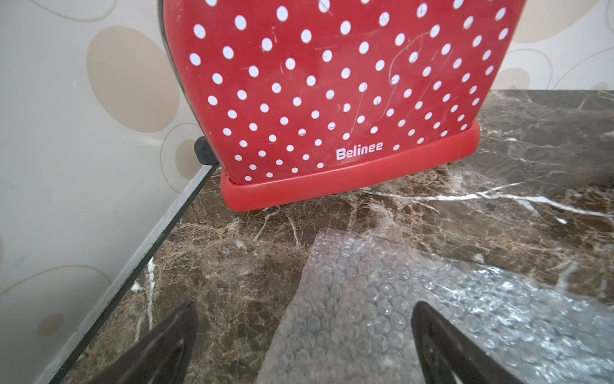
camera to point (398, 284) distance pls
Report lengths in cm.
roughly 16.4 cm
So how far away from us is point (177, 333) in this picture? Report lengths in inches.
roughly 3.2 in
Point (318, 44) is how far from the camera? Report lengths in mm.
roughly 131 mm
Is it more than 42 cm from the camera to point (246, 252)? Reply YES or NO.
NO
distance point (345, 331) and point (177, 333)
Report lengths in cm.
roughly 11.2 cm
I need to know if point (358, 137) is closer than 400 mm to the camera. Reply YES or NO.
YES
